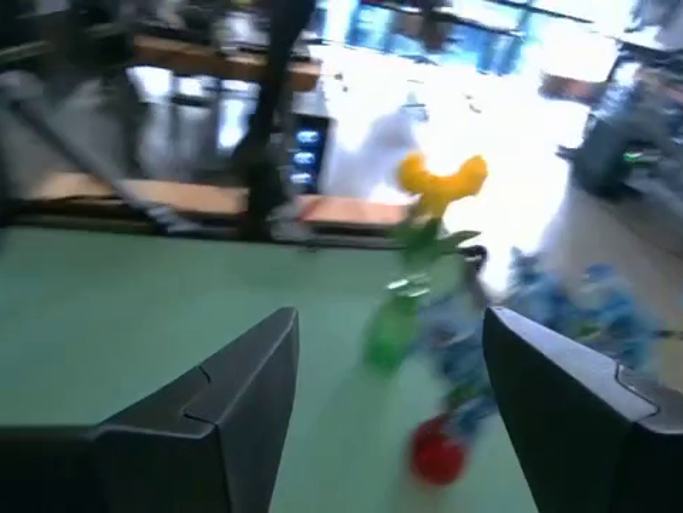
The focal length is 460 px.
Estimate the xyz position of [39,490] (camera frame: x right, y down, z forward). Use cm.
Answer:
(-2.4, 1.9, 3.7)

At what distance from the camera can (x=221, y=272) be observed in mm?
696

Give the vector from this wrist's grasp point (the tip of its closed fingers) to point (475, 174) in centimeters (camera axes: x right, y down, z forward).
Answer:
(9.9, -8.7, 27.8)

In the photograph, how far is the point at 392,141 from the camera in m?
3.302

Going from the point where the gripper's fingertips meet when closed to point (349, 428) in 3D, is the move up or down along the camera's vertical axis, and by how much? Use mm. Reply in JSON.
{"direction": "down", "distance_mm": 181}

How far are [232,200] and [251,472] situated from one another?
2.645ft

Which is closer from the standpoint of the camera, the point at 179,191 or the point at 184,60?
the point at 179,191

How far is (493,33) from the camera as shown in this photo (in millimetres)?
3963

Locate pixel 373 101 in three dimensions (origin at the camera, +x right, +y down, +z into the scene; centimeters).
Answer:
(27.1, -129.3, 385.4)

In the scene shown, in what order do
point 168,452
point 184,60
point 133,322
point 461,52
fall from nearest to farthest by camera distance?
1. point 168,452
2. point 133,322
3. point 184,60
4. point 461,52

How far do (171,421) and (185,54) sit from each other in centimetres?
169.6

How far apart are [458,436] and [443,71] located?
4255mm

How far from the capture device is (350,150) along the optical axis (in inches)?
119.48

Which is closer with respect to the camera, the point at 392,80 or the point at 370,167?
the point at 370,167

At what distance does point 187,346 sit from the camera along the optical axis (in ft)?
1.907

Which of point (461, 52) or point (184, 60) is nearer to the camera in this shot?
point (184, 60)

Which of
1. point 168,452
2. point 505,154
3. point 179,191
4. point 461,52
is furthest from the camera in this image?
point 461,52

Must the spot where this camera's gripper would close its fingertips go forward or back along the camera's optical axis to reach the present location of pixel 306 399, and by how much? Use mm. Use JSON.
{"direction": "forward", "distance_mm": 446}

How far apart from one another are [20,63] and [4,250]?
0.347 meters

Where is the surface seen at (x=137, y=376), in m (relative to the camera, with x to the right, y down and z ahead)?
(-0.232, 0.137, 0.537)

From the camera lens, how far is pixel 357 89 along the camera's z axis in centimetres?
395.3

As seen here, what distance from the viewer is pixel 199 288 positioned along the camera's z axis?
664 mm

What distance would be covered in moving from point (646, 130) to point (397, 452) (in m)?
3.543

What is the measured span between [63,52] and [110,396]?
345mm

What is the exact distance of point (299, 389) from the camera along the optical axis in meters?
0.564

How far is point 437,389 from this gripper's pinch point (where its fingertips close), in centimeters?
53.1

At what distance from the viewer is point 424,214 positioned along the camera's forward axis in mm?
406
